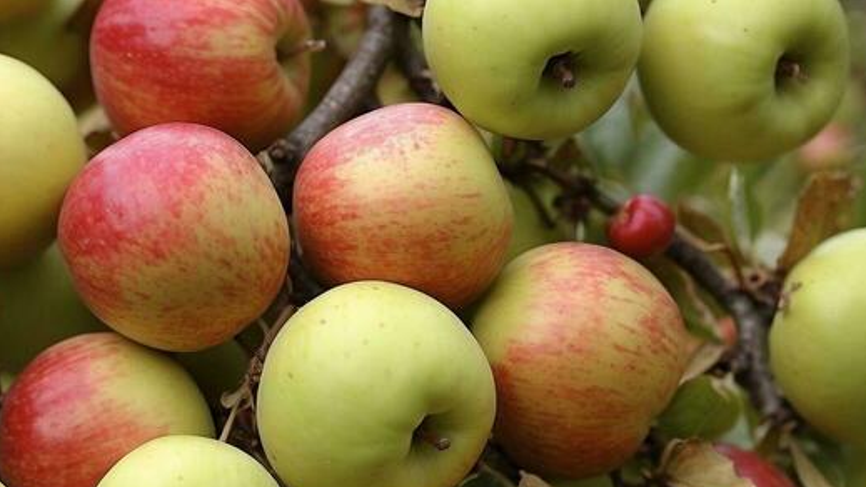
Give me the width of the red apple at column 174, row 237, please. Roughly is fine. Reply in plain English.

A gripper closing on the red apple at column 174, row 237 needs an opening of about 0.06 m.

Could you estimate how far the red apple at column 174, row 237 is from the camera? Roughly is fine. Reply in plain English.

The red apple at column 174, row 237 has a depth from the camera of 0.71 m.

